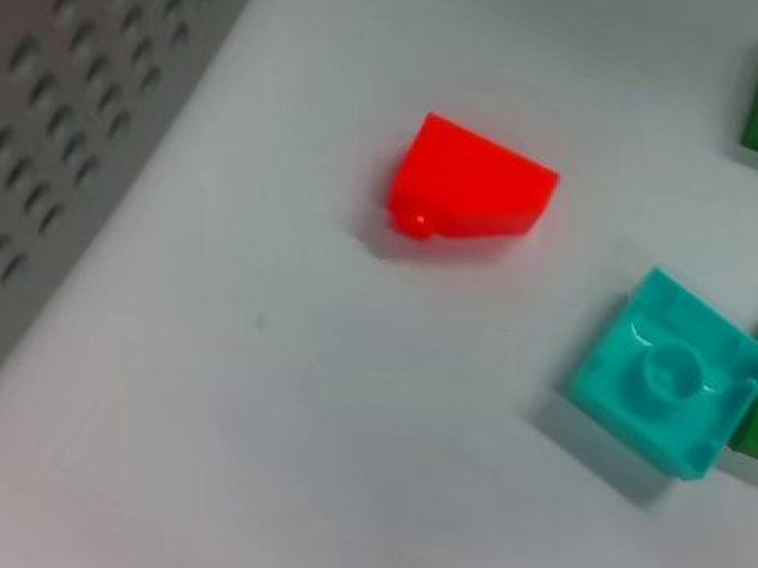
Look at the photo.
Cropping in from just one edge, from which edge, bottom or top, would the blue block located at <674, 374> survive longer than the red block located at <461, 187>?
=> top
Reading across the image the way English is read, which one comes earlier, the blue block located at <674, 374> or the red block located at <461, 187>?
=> the red block
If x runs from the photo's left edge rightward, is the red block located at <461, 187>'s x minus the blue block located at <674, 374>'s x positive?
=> no
